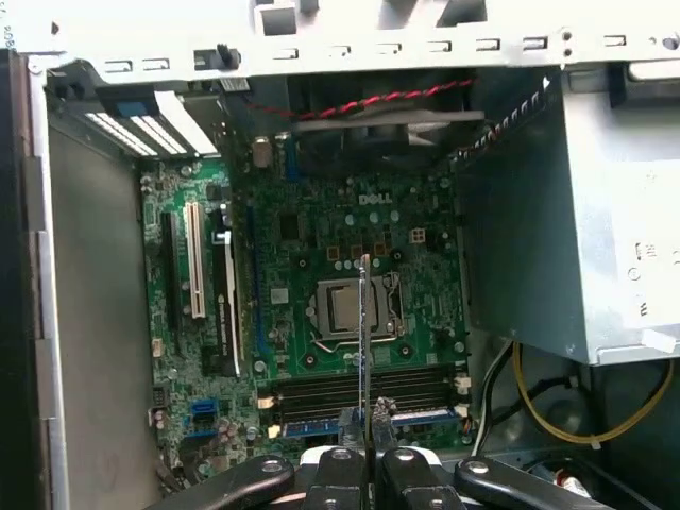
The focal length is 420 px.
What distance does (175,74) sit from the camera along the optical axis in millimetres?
173

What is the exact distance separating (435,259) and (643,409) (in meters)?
0.17

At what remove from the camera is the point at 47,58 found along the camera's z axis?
0.578 feet

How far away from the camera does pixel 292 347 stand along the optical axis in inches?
12.89

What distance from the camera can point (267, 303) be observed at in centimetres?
32.8

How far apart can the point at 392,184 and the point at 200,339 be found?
19.4 cm

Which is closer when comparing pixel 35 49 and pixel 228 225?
pixel 35 49

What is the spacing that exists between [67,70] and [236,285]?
136mm

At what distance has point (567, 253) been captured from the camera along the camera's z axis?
20.6 cm

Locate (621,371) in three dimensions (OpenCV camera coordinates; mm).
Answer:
(214, 84, 315)

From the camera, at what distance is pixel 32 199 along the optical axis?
171 mm

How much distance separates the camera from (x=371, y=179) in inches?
13.24

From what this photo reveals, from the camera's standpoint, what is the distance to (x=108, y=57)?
0.561 feet

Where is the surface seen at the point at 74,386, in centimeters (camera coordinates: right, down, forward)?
(-14.3, 6.8, 22.6)

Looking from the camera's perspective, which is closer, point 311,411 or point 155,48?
point 155,48

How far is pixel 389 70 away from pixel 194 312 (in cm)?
21.6

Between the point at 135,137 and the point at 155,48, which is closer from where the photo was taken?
the point at 155,48

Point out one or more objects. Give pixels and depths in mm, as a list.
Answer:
- motherboard (299, 235): 331 mm
